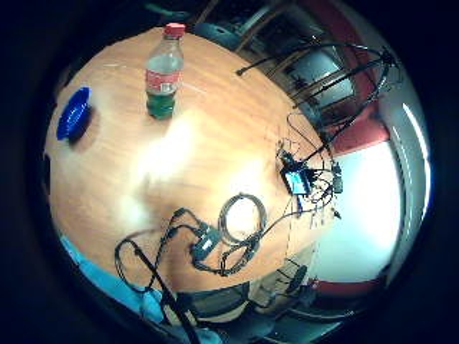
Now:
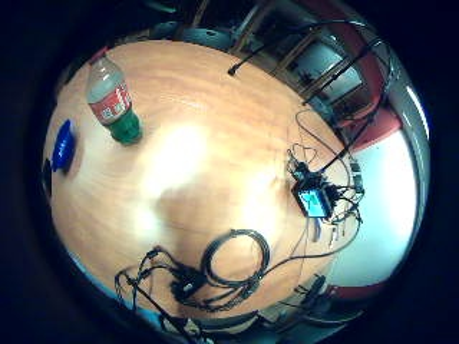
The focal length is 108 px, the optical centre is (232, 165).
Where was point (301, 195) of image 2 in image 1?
[287, 175]
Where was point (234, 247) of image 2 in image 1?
[242, 208]
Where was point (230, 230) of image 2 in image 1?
[239, 193]
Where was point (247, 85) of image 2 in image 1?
[250, 85]
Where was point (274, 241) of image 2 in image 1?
[268, 209]
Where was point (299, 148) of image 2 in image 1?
[287, 141]
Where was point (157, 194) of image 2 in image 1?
[185, 161]
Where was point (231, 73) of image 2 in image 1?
[239, 74]
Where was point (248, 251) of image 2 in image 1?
[251, 213]
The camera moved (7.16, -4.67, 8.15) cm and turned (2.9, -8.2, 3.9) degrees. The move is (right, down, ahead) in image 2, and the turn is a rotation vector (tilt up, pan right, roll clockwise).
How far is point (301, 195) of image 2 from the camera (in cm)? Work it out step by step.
In image 1: (287, 175)
Lens distortion: too large to triangulate
Depth by eye ~ 28.7 cm
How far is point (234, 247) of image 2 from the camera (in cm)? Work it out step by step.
In image 1: (242, 208)
Lens distortion: too large to triangulate
Depth by eye ~ 20.9 cm
